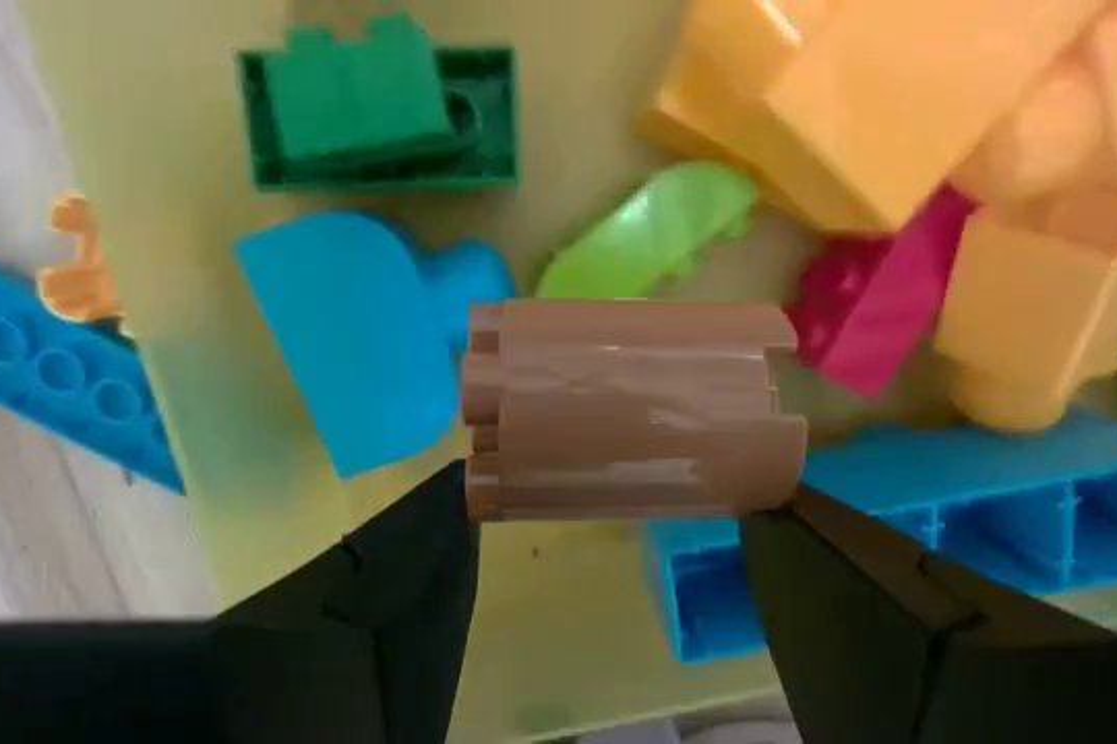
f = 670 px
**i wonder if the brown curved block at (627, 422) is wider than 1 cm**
Yes.

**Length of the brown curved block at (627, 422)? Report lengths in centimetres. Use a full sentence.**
The maximum extent of the brown curved block at (627, 422) is roughly 4 cm.

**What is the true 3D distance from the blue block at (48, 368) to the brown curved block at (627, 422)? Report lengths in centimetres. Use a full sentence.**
The blue block at (48, 368) and the brown curved block at (627, 422) are 17 cm apart.

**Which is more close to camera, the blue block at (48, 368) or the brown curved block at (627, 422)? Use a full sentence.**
Of the blue block at (48, 368) and the brown curved block at (627, 422), the lower depth value goes to the brown curved block.

